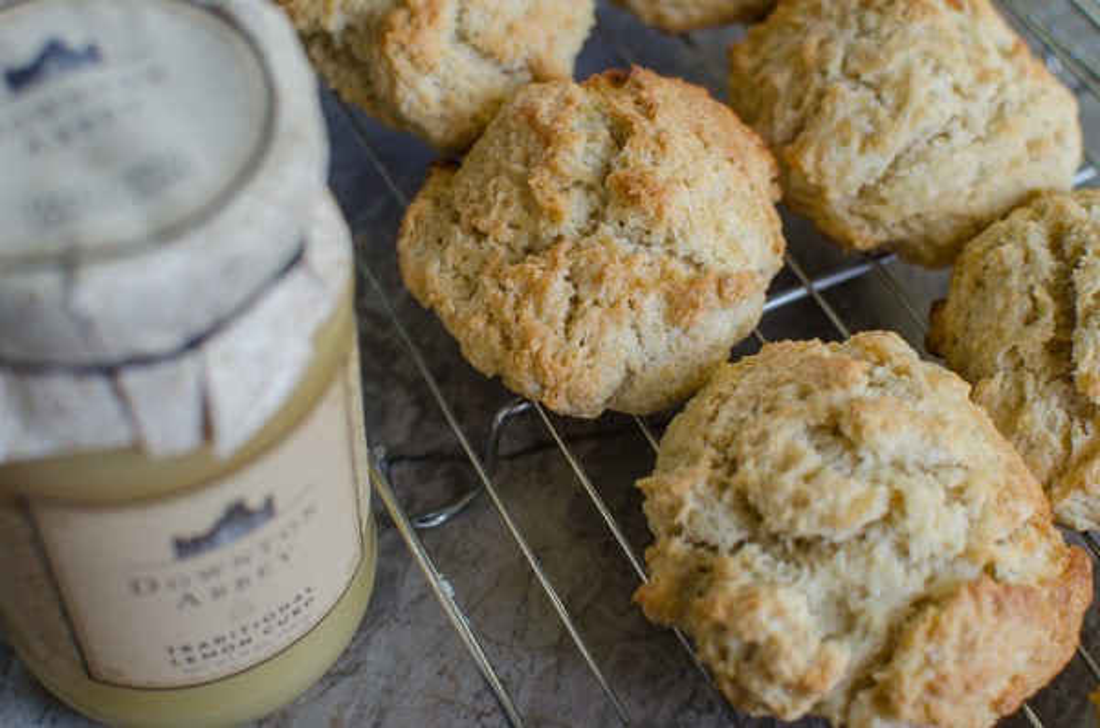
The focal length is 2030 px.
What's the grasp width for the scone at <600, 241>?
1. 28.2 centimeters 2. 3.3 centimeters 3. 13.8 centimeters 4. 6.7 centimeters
4
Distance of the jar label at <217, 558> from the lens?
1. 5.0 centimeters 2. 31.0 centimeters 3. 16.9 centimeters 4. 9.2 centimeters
2
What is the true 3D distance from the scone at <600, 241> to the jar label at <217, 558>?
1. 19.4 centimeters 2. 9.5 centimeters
2
